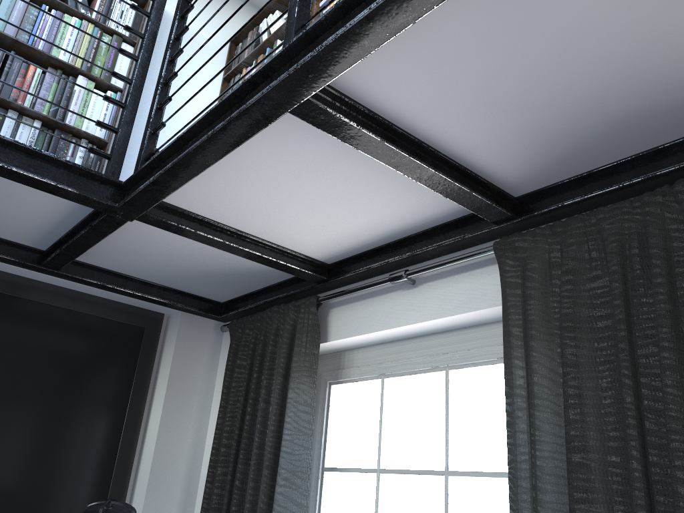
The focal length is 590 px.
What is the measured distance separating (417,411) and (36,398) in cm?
165

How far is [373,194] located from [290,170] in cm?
28

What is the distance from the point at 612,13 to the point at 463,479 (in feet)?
4.65

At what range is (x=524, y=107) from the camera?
1.39 metres

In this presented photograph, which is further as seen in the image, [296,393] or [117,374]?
[117,374]

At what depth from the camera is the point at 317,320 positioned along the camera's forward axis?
237 cm

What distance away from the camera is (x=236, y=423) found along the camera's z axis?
2481 mm

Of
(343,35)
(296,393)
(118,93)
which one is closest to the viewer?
(343,35)

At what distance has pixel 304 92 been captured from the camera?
128 cm

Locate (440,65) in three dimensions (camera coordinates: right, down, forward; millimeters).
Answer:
(214, -362, 1284)

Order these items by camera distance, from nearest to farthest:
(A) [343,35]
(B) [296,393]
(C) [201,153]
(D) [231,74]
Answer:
(A) [343,35] → (C) [201,153] → (B) [296,393] → (D) [231,74]

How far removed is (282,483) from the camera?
2.13m

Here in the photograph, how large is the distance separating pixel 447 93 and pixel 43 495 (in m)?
2.33

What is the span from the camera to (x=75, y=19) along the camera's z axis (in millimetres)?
2709

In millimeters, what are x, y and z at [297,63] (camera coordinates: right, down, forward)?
(-91, -344, 1207)

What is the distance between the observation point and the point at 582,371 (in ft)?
4.66

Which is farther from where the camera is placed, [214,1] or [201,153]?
[214,1]

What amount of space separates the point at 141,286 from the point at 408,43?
2.03 m

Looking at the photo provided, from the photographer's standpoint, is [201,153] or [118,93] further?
[118,93]

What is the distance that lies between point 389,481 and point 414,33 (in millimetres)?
1571

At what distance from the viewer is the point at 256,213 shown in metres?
2.04

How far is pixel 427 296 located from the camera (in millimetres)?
2051

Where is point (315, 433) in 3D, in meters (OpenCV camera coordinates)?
(-0.11, 0.84, 2.46)
